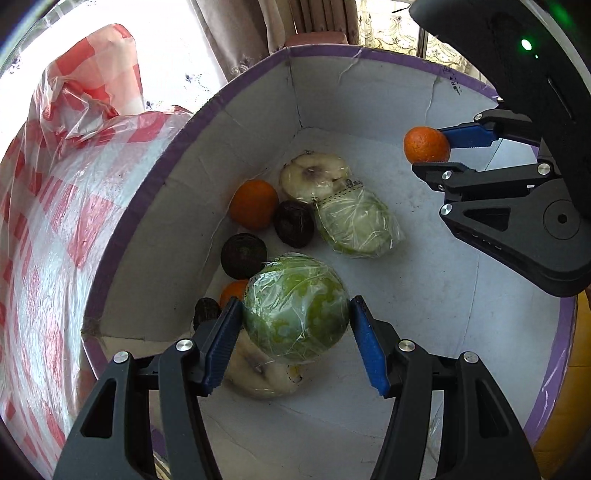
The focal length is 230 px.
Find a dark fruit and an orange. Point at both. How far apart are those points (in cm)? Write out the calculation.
Dark fruit: pixel (245, 250), depth ≈ 18.5 cm
Orange: pixel (255, 202), depth ≈ 19.0 cm
Offset across the image ≈ 4.2 cm
Depth offset = 19.0 - 18.5 = 0.5 cm
Straight-line distance = √(offset across the image² + depth offset²) = √(4.2² + 0.5²) = 4.2 cm
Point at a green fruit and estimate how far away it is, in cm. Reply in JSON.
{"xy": [296, 302], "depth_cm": 9.5}
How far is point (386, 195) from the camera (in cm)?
21.0
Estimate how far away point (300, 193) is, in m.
0.189
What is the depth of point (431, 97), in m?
0.161
